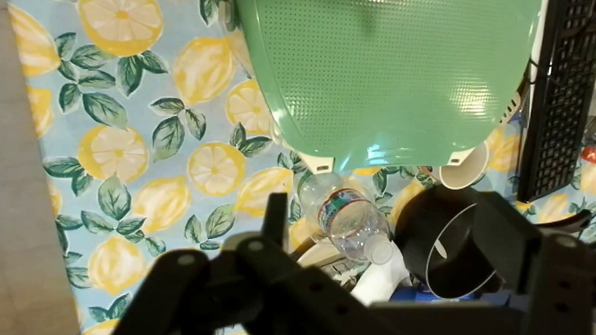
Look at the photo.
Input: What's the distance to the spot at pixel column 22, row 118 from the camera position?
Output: Maybe 1091 mm.
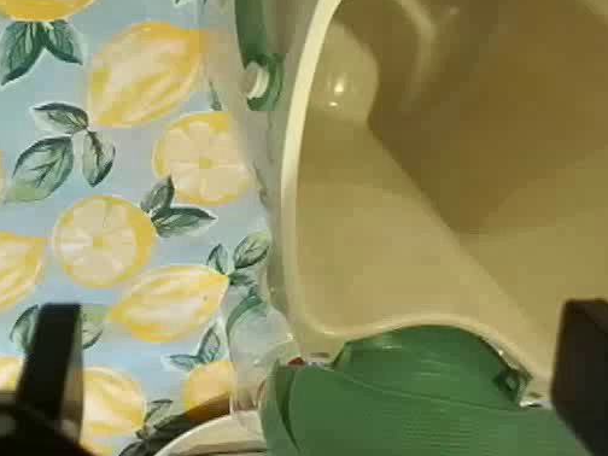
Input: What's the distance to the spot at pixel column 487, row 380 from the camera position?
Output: Maybe 473 mm.
